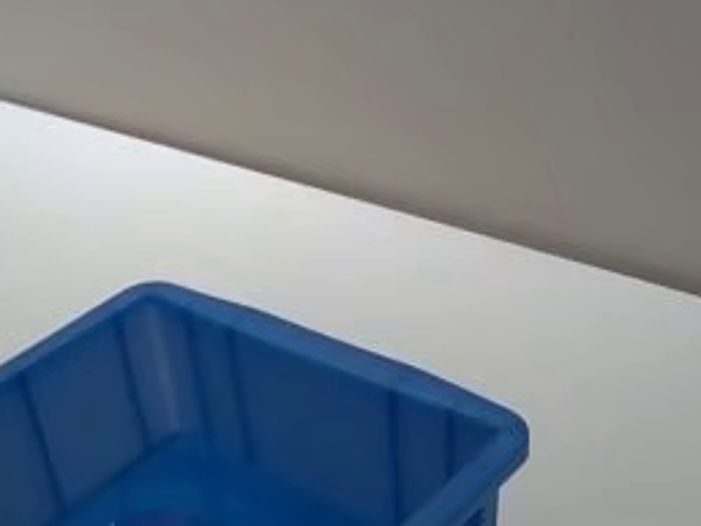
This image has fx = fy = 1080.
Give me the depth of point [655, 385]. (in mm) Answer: Around 470 millimeters
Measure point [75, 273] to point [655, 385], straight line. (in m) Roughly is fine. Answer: Around 0.31 meters
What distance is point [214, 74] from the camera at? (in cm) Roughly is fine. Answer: Around 69 centimeters
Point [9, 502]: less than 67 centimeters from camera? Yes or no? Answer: Yes
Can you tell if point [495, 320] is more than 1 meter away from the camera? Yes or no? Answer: No
